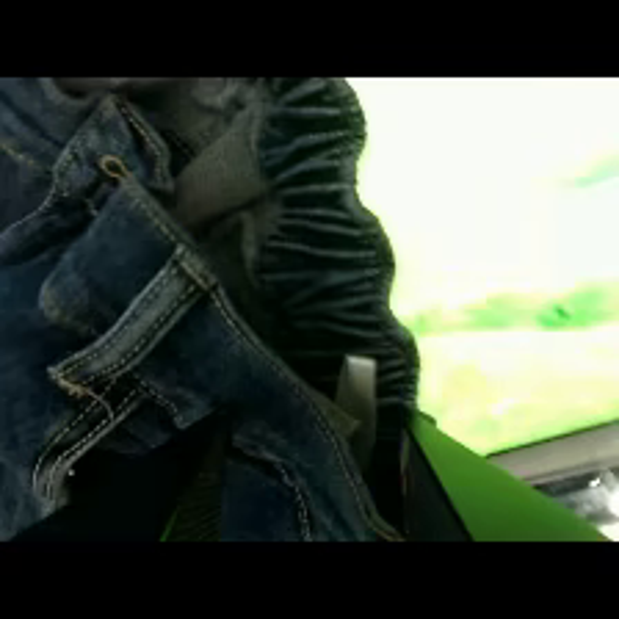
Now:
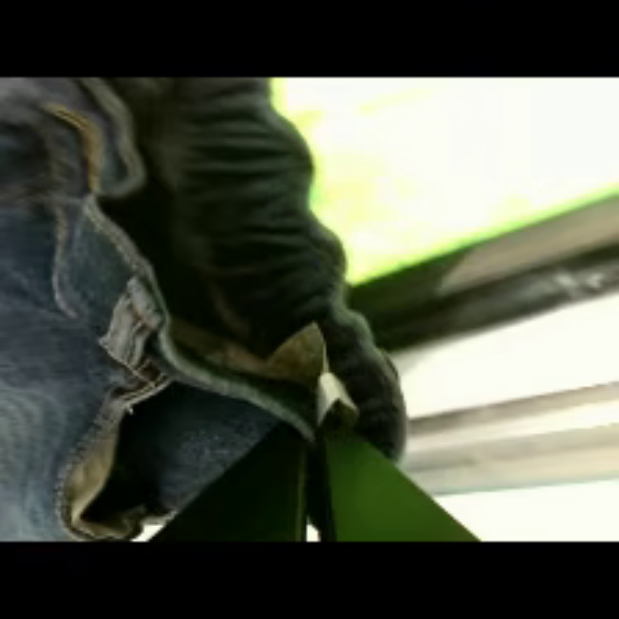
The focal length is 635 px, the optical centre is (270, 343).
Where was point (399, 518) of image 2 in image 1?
on the gripper
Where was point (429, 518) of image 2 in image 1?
on the gripper
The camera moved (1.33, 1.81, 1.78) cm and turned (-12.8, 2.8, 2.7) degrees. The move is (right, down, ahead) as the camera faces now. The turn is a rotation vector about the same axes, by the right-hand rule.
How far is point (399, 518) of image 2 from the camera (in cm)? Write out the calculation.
Match in image 1: it moves with the camera, so can't triangulate
Depth by eye ≈ 11.1 cm
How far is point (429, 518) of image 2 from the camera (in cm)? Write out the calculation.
Match in image 1: it moves with the camera, so can't triangulate
Depth by eye ≈ 11.1 cm
